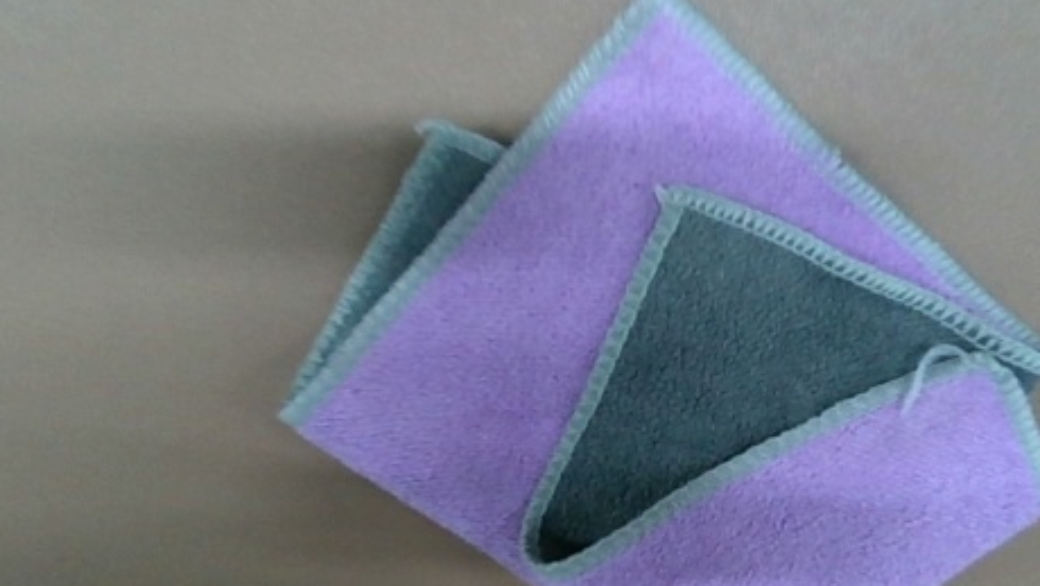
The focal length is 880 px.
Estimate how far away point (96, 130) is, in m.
0.213
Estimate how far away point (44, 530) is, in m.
0.248
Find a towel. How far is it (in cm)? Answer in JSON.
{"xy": [638, 342], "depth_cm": 21.9}
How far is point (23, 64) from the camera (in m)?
0.209
